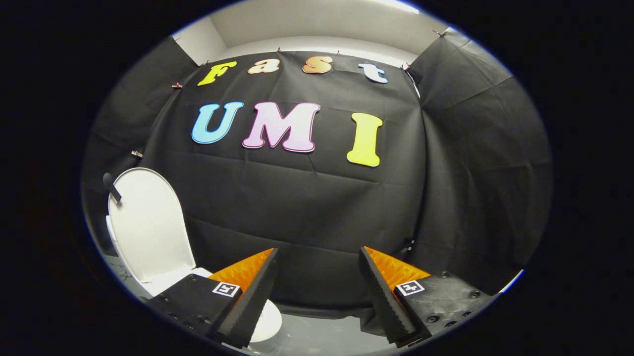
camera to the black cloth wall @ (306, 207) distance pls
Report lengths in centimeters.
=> Roughly 66.8 cm.
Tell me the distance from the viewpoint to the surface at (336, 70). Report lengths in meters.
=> Roughly 0.862 m.
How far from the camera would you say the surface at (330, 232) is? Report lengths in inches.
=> Roughly 25.7 in.
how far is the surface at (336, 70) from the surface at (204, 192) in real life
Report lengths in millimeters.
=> Roughly 1196 mm.
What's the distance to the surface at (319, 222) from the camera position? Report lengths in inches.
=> Roughly 25.9 in.
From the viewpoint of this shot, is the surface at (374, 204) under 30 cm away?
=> No.
